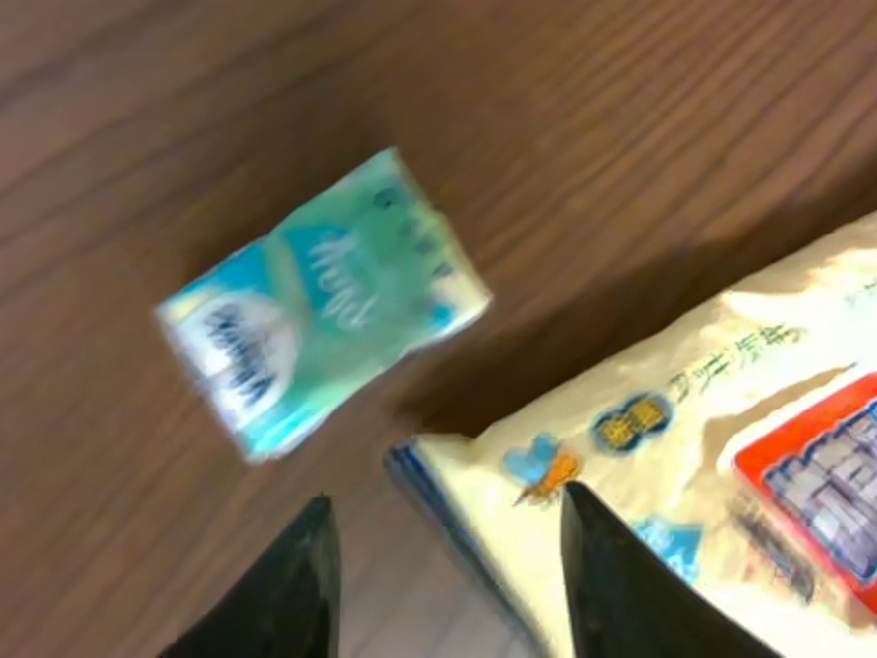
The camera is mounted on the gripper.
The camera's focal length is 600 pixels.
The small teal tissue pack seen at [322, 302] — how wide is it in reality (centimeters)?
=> Probably around 4.6 cm.
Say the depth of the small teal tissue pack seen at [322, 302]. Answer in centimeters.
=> 15.1 cm, roughly.
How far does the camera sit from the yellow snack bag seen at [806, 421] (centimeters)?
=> That's 15.2 cm.
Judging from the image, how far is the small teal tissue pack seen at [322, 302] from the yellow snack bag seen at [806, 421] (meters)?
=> Straight line: 0.128 m.
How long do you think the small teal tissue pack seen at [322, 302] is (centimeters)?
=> It's about 7.6 cm long.
